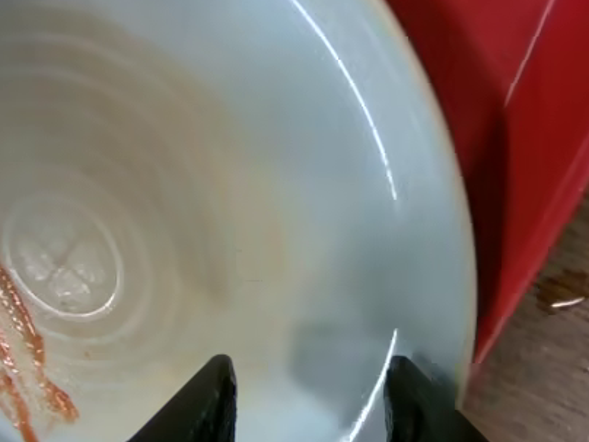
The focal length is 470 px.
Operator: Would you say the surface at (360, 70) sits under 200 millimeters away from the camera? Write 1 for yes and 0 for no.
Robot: 1
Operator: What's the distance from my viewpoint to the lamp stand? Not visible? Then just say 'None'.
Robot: None
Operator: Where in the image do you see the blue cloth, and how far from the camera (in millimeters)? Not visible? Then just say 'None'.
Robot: None
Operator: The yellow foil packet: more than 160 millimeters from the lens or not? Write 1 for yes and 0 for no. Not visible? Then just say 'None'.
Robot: None
